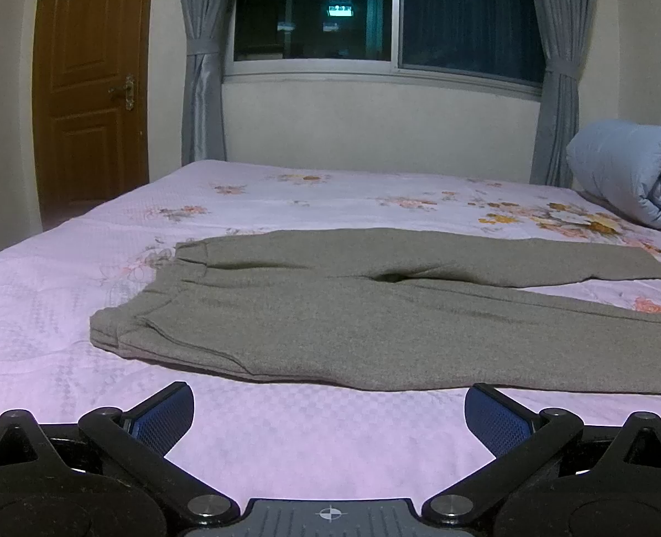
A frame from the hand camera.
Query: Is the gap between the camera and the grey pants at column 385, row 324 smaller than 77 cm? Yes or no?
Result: yes
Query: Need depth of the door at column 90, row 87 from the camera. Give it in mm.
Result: approx. 1839 mm
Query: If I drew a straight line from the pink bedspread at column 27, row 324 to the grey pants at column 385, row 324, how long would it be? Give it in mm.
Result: approx. 391 mm
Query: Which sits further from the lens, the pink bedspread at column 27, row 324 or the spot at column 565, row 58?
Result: the spot at column 565, row 58
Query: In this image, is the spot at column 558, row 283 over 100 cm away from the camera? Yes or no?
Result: no
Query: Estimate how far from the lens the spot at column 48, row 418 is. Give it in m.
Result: approx. 0.244 m
